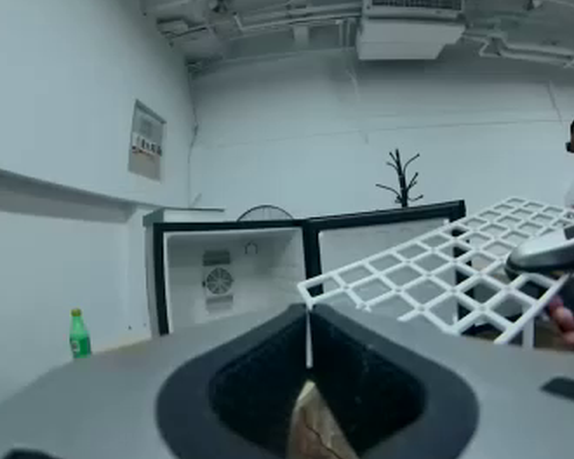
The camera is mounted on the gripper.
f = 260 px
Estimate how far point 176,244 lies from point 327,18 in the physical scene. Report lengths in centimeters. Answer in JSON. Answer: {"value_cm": 239.2}
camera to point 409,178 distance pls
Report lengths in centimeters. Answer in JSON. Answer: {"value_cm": 223.6}
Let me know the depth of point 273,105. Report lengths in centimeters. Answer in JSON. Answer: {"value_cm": 242.0}
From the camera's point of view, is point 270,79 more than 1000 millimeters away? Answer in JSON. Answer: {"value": true}
